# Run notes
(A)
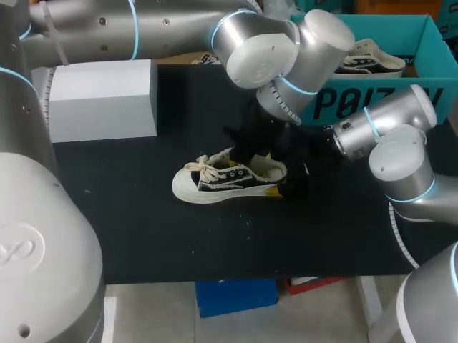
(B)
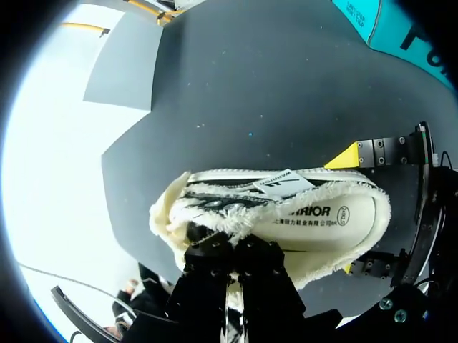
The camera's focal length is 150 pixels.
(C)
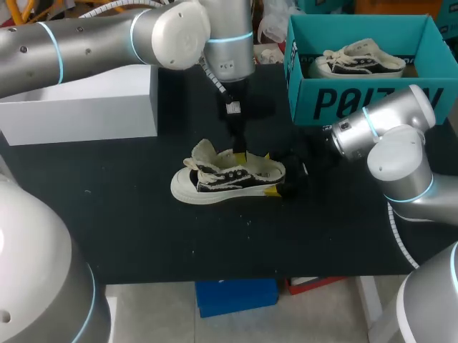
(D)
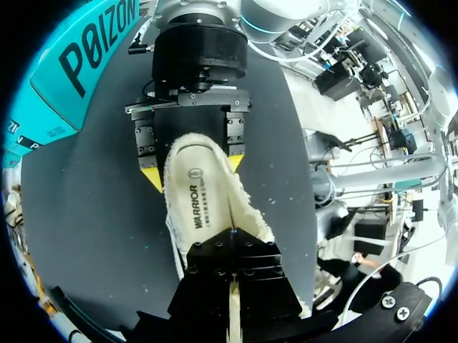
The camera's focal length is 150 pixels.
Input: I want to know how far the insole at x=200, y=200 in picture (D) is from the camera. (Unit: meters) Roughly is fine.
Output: Close to 0.17m.
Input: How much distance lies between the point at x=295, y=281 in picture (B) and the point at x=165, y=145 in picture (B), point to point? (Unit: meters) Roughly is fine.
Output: ~0.24m
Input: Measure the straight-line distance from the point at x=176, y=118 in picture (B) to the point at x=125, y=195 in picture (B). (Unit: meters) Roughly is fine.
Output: Looks like 0.26m.
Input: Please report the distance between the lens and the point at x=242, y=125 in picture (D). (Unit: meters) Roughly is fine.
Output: That's 0.17m.
